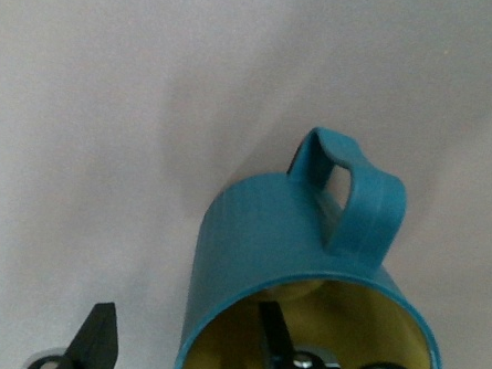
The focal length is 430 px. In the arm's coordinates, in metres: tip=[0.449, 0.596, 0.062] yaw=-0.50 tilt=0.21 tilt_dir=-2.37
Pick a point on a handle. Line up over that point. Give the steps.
Handle: at (372, 217)
Where the gripper would land: (187, 319)
Offset right in the image ≈ 0.056 m
Offset up in the image ≈ 0.056 m
Image right, in the arm's axes = (cos(yaw), sin(yaw)) = (cos(-0.50), sin(-0.50)) = (0.878, -0.479)
Image up, in the arm's axes = (-sin(yaw), cos(yaw)) = (0.479, 0.878)
Move = offset right · image right + offset up · image up = 0.056 · (0.878, -0.479) + 0.056 · (0.479, 0.878) = (0.076, 0.022) m
New position = tip + move = (0.449, 0.596) + (0.076, 0.022) = (0.525, 0.618) m
Distance to move = √(0.076² + 0.022²) = 0.079 m
Lined up before the move (within 0.02 m)? 0.079 ≥ 0.02, so no
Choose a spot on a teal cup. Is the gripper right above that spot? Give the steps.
Teal cup: at (278, 240)
Where the gripper would land: (187, 319)
Offset right in the image ≈ 0.032 m
Offset up in the image ≈ 0.042 m
Image right, in the arm's axes = (cos(yaw), sin(yaw)) = (cos(-0.50), sin(-0.50)) = (0.878, -0.479)
Image up, in the arm's axes = (-sin(yaw), cos(yaw)) = (0.479, 0.878)
Move = offset right · image right + offset up · image up = 0.032 · (0.878, -0.479) + 0.042 · (0.479, 0.878) = (0.048, 0.022) m
New position = tip + move = (0.449, 0.596) + (0.048, 0.022) = (0.497, 0.618) m
Distance to move = √(0.048² + 0.022²) = 0.053 m
Lined up (within 0.02 m)? 0.053 ≥ 0.02, so no
